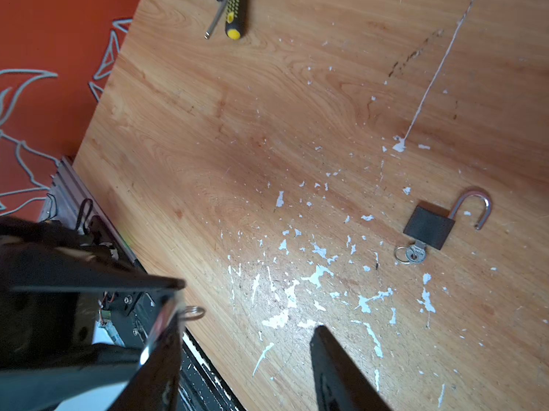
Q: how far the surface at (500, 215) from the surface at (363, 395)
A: 0.245 m.
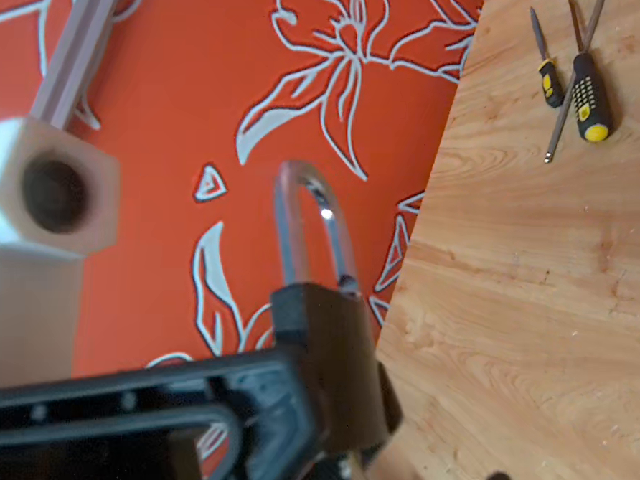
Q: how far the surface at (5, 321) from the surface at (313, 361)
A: 0.101 m.
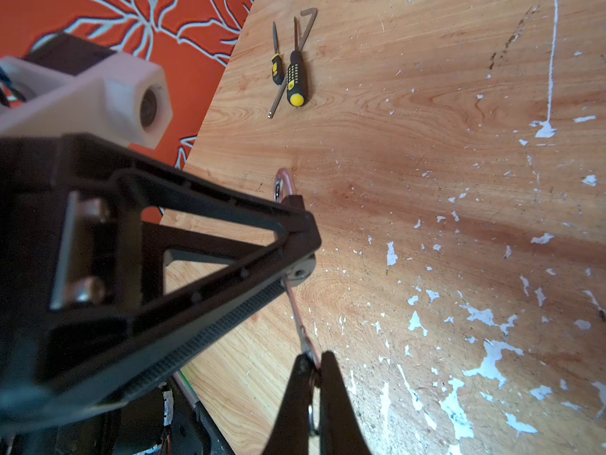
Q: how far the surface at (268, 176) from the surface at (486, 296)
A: 0.282 m.
